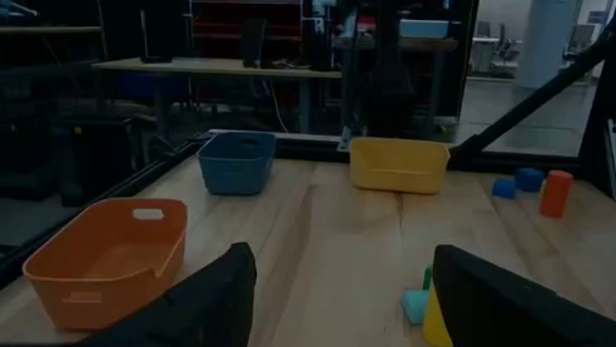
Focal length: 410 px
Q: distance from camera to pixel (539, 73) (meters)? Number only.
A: 3.670
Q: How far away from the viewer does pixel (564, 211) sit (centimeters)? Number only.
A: 56.8
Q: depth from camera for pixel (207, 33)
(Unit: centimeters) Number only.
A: 325.3
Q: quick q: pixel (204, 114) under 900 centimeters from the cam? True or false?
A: true
